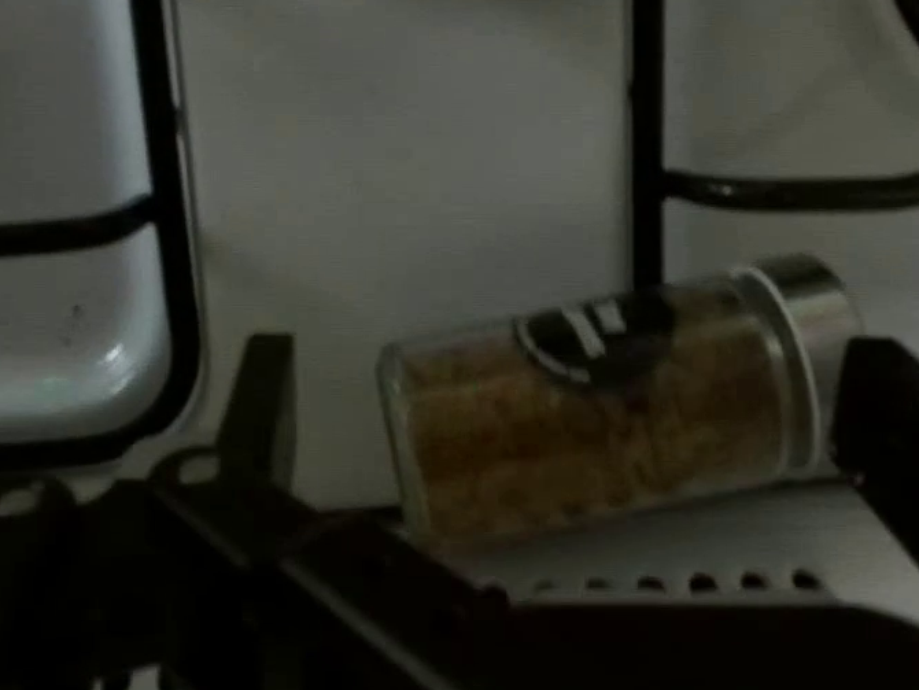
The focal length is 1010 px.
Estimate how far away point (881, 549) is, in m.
0.230
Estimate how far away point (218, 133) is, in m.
0.219
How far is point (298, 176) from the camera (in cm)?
22.1
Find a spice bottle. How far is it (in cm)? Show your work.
Pixel: (591, 410)
Edges: (605, 299), (651, 505)
Size in pixels = √((651 − 605)² + (505 − 299)²) = 211 px
True size ≈ 3.9 cm
Distance = focal length × true size / size in pixels = 1010 × 3.9 / 211 = 18.7 cm
